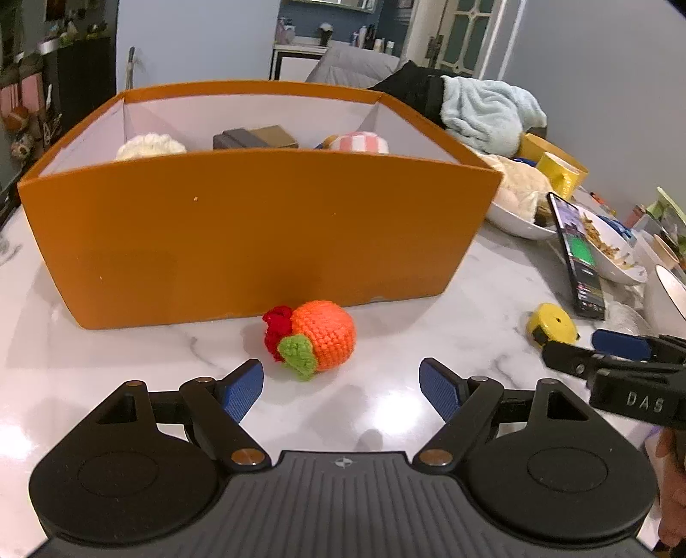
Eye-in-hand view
Tell me which of the point at column 348, row 144 and the point at column 139, row 248 sits nearer to the lens.
[A] the point at column 348, row 144 [B] the point at column 139, row 248
[B] the point at column 139, row 248
In this picture, how far from the camera is the point at column 312, row 142?
[A] 27 inches [B] 13 inches [C] 7 inches
[B] 13 inches
Find the distance between the point at column 380, row 306 and the camera.
[A] 10 inches [B] 17 inches [C] 30 inches
[A] 10 inches
